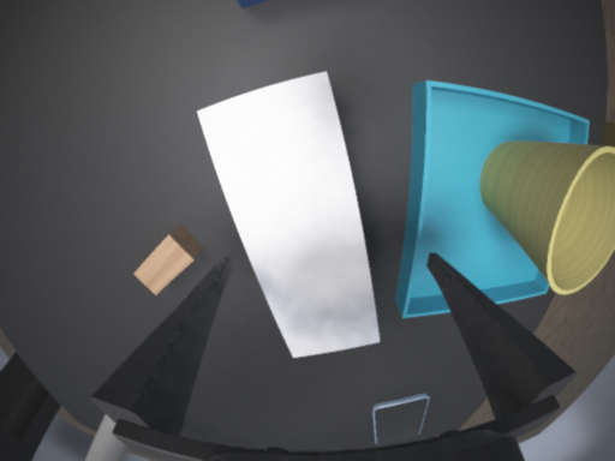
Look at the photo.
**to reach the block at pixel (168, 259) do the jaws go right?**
no

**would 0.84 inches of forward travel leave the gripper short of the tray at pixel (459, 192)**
yes

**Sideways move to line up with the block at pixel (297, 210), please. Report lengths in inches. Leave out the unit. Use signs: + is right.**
-0.7

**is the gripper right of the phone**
no

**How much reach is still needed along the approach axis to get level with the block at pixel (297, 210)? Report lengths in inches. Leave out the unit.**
0.4

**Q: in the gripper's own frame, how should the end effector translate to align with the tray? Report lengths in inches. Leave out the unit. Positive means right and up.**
[3.8, 0.9]

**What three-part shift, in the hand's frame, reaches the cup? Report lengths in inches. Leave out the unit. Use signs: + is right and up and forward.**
[4.1, 1.8, -0.8]

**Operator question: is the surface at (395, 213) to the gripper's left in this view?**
no

